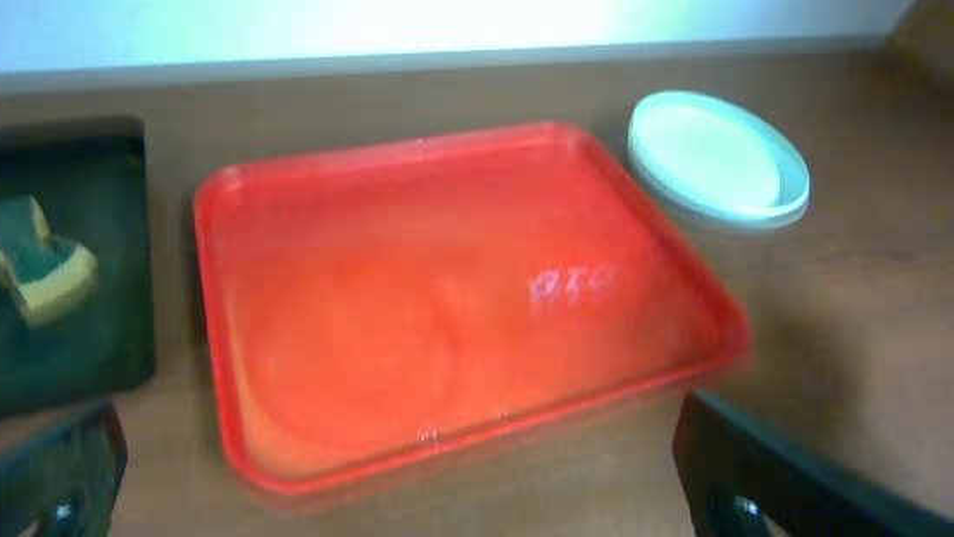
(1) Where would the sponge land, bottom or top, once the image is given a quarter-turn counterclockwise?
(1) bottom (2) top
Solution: 1
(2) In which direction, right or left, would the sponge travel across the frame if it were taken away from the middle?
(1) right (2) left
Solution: 2
